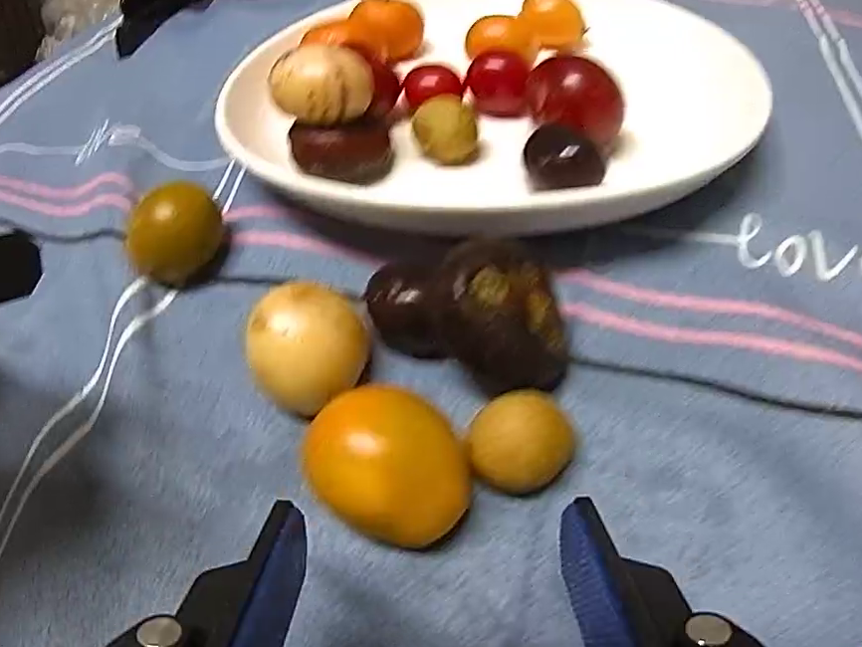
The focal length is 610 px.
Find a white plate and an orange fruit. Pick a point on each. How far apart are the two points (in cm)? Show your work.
White plate: at (696, 89), depth ~ 25.9 cm
Orange fruit: at (381, 457), depth ~ 13.7 cm
Gap across the image ~ 20.7 cm
Depth gap = 25.9 - 13.7 = 12.2 cm
Total distance = sqrt(gap across the image**2 + depth gap**2) = sqrt(20.7**2 + 12.2**2) = 24.0 cm
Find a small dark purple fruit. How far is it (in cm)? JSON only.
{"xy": [557, 156], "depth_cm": 20.4}
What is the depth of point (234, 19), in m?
0.43
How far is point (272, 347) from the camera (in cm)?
16.4
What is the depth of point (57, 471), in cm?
17.4
